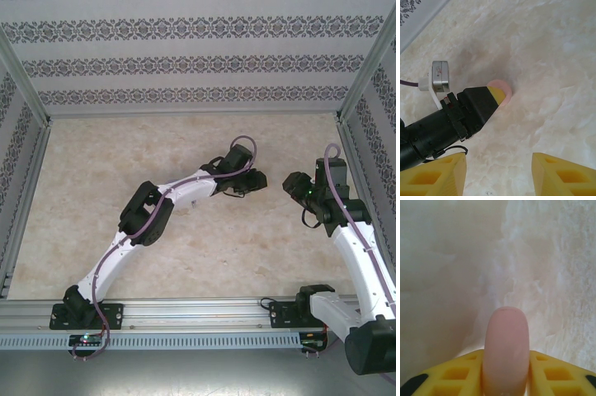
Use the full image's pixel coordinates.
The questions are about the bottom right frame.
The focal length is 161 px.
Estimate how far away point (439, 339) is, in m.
0.091
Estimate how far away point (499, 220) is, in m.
0.121
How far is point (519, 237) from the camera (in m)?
0.139
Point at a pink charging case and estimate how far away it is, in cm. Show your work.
Location: (506, 339)
Edge pixels: (484, 350), (529, 352)
Size in the image = √((529 − 484)² + (352 − 350)²) = 45 px
Real size ≈ 2.1 cm
Distance from the camera = focal length × real size / size in the image = 161 × 2.1 / 45 = 7.5 cm
